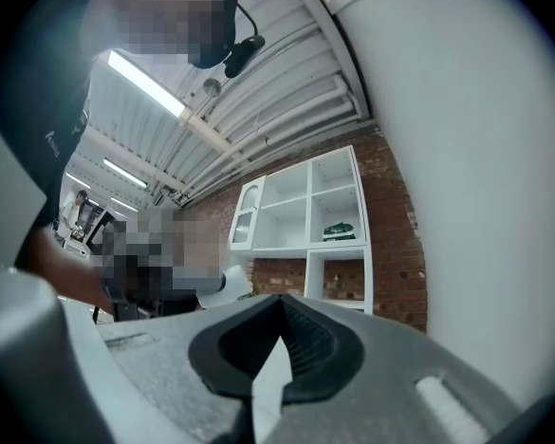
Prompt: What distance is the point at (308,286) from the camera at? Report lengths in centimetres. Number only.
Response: 66.9

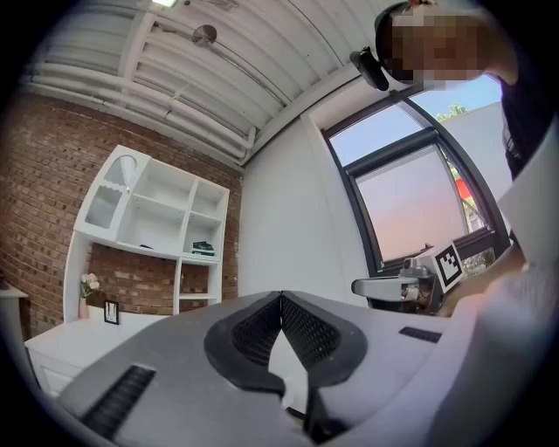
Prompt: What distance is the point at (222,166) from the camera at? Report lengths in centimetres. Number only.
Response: 165.5

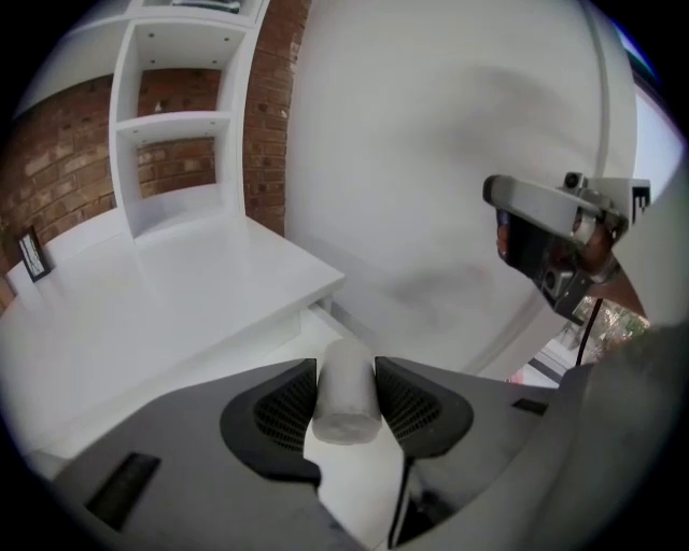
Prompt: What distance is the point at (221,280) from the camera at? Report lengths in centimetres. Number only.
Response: 17.1

